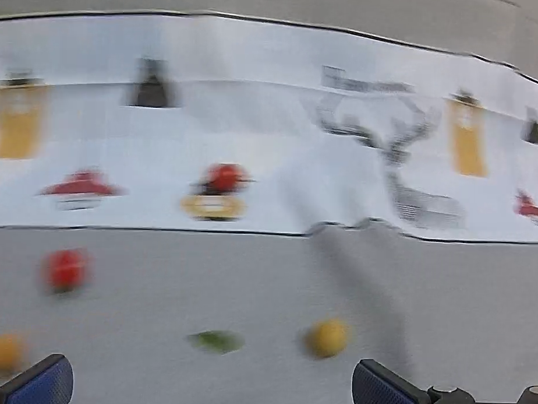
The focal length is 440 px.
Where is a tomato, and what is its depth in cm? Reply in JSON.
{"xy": [67, 270], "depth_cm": 32.6}
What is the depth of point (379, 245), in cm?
39.0
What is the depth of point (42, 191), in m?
0.436
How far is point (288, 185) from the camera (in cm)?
47.0
